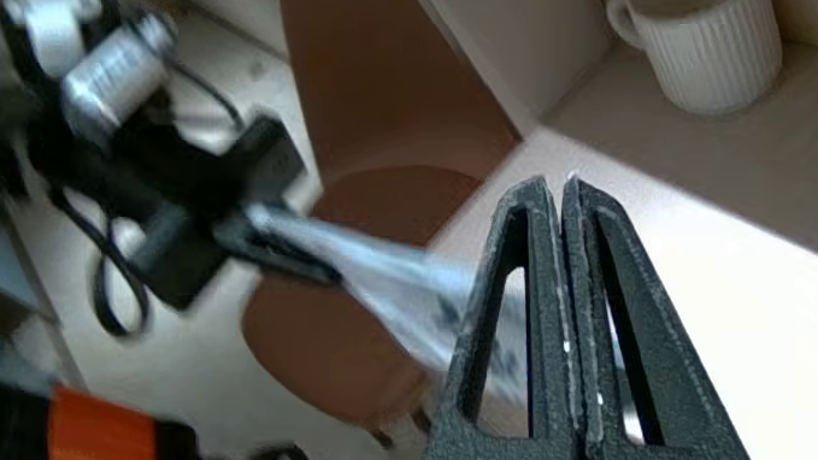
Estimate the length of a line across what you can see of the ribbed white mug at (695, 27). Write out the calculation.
Real span ≈ 9.3 cm
Edges: (634, 45), (770, 5)
Span in the image = sqrt((770 - 634)^2 + (45 - 5)^2) = 142 px
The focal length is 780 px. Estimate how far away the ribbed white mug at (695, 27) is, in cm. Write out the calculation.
Distance = focal length * real span / span in the image = 780 * 9.3 / 142 = 51.1 cm
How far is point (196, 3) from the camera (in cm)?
266.1
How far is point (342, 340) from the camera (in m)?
1.04
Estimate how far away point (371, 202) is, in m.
1.20
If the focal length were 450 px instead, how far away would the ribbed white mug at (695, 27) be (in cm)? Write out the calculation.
Distance = focal length * real span / span in the image = 450 * 9.3 / 142 = 29.5 cm
